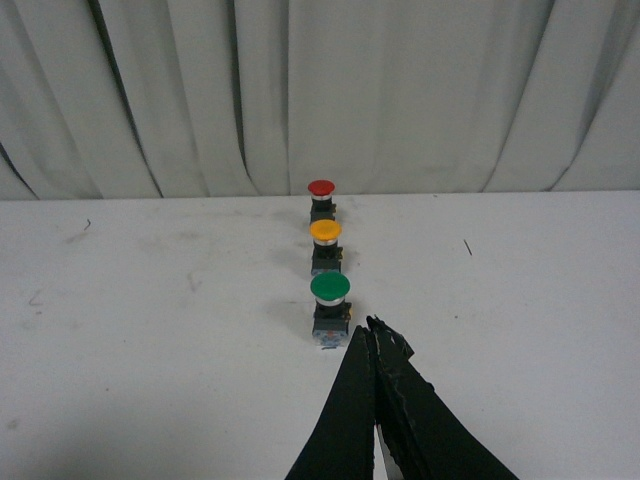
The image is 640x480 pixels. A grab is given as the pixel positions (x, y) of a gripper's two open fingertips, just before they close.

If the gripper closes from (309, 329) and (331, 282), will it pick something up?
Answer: Yes

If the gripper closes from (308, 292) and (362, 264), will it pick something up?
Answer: No

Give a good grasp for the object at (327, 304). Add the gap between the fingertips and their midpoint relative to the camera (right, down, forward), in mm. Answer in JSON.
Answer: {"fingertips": [[301, 306], [360, 305]], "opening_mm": 59, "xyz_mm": [10, 61, 399]}

